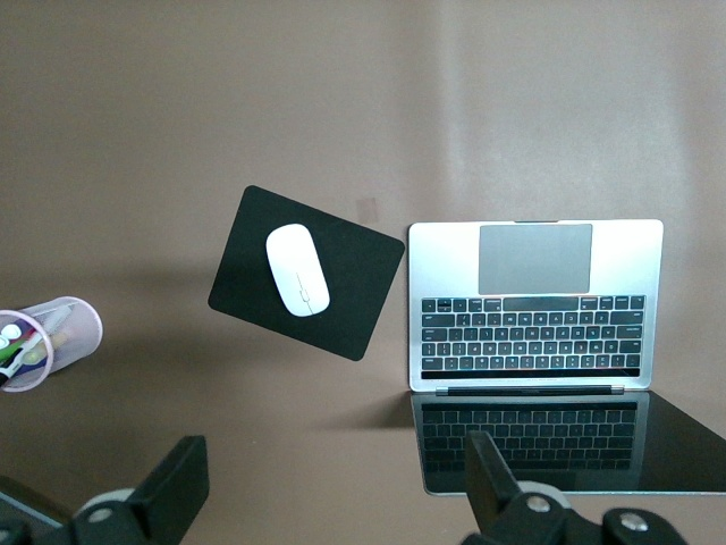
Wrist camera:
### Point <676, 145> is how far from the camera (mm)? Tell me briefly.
The distance between the lens and point <676, 145> is 508 mm.

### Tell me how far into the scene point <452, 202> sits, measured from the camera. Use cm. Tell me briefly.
Measured from the camera, point <452, 202> is 52.3 cm away.

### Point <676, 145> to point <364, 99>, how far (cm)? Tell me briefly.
Straight-line distance, point <676, 145> to point <364, 99>: 36.8 cm.

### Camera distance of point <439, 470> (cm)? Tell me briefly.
Along the camera's viewing axis, point <439, 470> is 39.2 cm out.

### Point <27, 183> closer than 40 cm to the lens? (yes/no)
No

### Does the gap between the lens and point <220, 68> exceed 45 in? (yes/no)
No

